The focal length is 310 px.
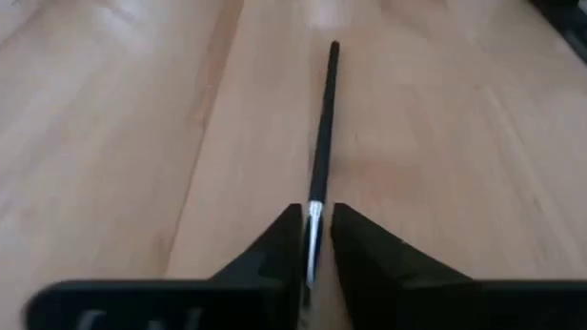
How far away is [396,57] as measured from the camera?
0.493ft

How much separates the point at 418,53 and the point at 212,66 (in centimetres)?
10.0

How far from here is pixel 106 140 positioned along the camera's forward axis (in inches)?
5.02

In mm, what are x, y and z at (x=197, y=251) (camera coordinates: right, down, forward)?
(-30, 27, 95)

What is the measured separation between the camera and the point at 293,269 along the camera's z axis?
0.236 ft

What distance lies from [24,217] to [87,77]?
0.247 feet

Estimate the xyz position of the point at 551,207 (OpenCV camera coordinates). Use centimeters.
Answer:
(8.6, 1.4, 10.2)

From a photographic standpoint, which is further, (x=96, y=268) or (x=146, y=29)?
(x=146, y=29)

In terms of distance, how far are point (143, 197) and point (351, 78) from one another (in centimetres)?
10.1

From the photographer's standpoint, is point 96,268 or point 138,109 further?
point 138,109

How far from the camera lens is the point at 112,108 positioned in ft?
0.454

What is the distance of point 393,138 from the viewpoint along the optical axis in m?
0.124

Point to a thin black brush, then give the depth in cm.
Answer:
(324, 135), 12.1 cm

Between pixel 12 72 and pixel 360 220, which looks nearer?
pixel 360 220

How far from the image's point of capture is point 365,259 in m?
0.073

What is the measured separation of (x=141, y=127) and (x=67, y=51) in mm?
76

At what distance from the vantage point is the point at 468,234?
0.316 feet

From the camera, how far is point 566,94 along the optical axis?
0.442 feet
